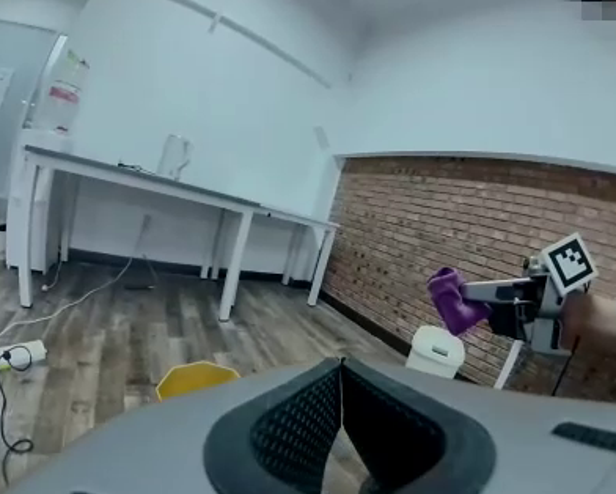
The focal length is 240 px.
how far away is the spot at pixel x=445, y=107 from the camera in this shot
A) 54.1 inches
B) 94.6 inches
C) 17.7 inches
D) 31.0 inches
A) 54.1 inches
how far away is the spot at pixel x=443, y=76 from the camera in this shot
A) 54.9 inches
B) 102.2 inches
A) 54.9 inches
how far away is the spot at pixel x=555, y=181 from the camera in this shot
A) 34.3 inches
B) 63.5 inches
A) 34.3 inches
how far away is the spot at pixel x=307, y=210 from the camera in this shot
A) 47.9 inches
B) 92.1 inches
B) 92.1 inches
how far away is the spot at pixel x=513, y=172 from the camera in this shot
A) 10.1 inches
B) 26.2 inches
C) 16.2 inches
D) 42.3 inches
D) 42.3 inches
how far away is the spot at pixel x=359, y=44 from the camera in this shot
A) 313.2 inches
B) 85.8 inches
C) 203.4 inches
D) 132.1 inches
B) 85.8 inches
